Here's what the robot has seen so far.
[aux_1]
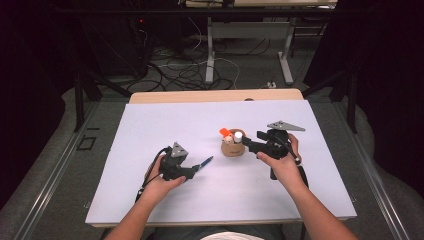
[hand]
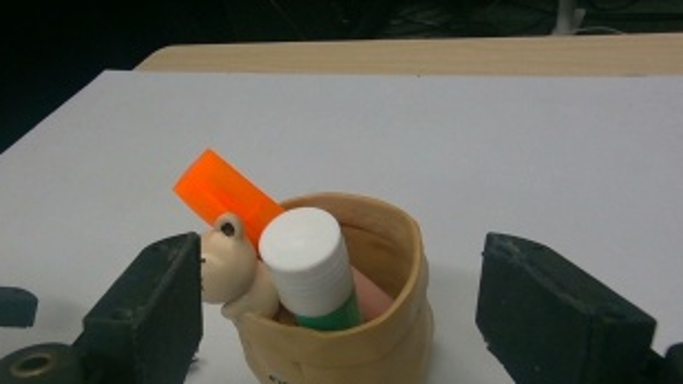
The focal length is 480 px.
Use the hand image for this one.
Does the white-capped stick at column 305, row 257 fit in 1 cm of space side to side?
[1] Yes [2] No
[2] No
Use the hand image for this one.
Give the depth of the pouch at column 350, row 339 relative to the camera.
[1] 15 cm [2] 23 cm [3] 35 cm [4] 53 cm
[1] 15 cm
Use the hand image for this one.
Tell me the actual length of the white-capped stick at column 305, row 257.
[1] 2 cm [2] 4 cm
[2] 4 cm
